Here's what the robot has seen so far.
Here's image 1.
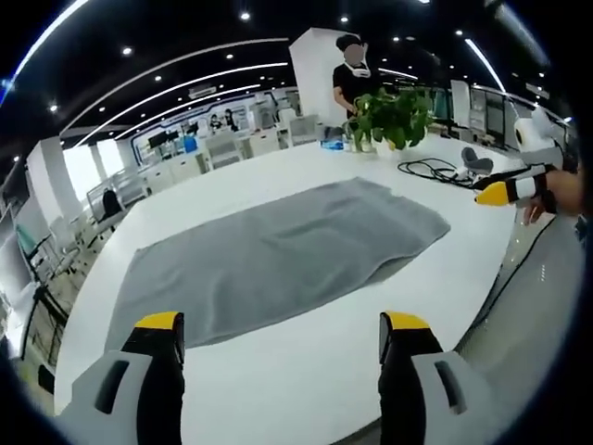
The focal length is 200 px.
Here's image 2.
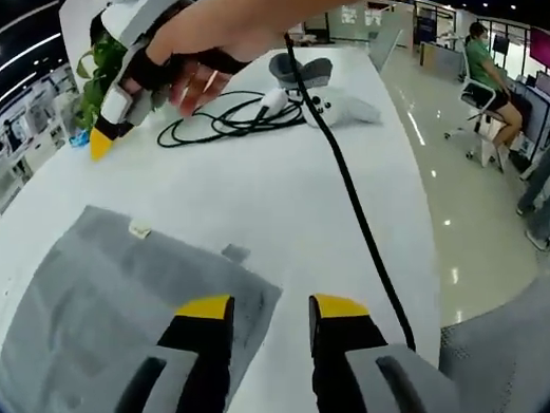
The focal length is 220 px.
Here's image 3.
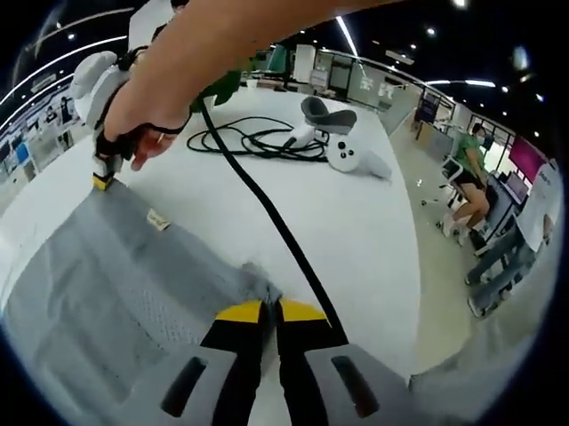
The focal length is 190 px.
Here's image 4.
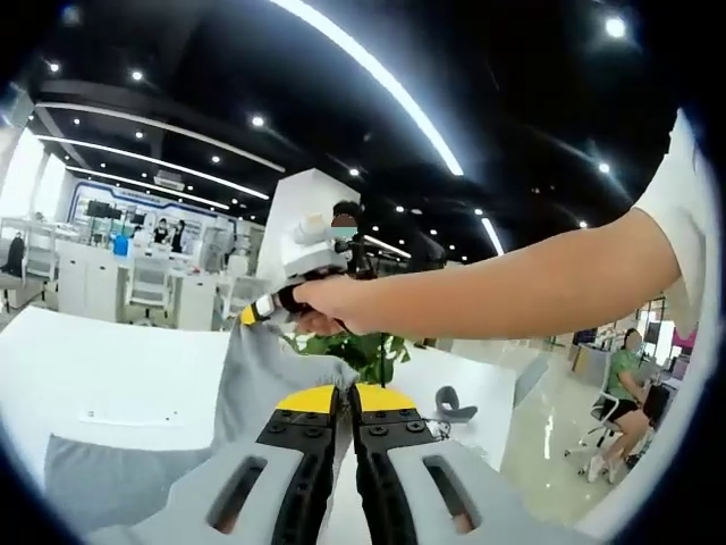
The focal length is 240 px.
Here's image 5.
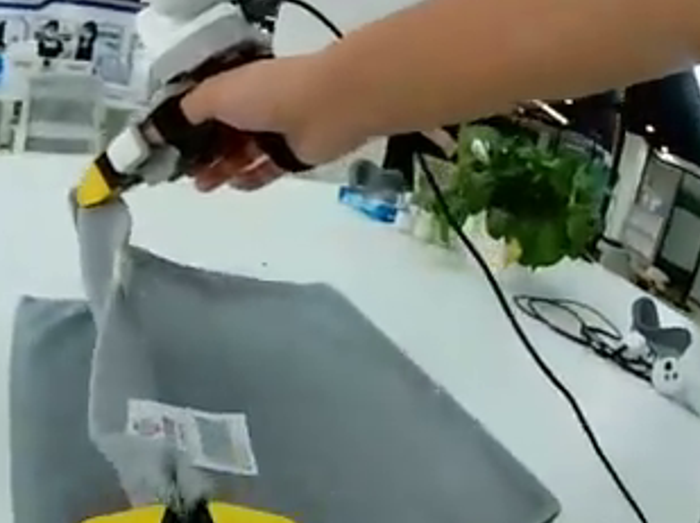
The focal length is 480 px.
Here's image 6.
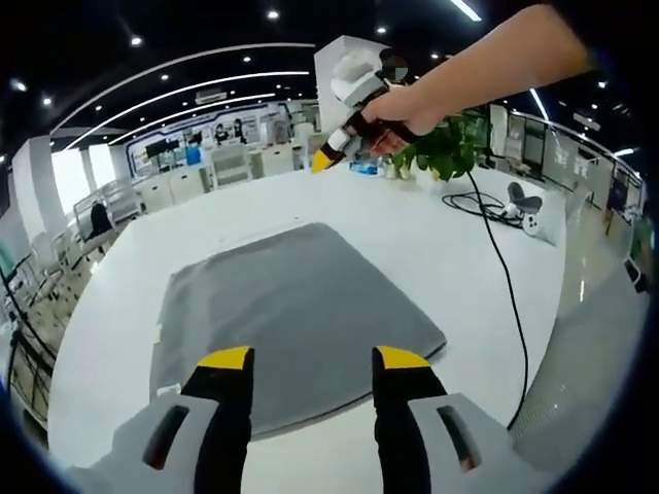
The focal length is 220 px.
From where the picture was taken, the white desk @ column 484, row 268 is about 333 millimetres away.
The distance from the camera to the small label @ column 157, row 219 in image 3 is 192 millimetres.
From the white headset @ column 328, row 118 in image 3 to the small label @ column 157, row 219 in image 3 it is 431 millimetres.
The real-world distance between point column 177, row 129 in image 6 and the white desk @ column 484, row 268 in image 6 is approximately 6774 millimetres.
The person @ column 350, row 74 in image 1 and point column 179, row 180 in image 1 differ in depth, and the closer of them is the person @ column 350, row 74 in image 1.
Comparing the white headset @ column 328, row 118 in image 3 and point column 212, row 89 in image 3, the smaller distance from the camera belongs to point column 212, row 89 in image 3.
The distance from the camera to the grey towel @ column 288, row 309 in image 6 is 299 millimetres.
